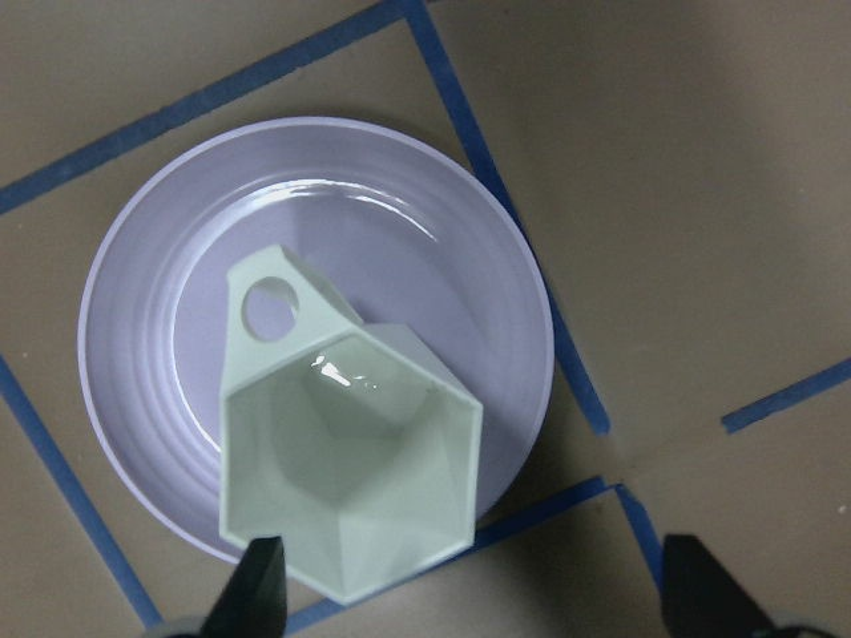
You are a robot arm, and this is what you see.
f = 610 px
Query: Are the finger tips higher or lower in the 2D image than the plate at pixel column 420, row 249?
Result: lower
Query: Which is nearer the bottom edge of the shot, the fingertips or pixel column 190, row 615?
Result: pixel column 190, row 615
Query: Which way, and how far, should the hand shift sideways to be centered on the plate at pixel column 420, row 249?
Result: 16 mm to the left
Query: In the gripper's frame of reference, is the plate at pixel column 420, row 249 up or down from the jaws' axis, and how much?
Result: 77 mm up
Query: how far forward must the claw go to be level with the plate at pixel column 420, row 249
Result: 123 mm
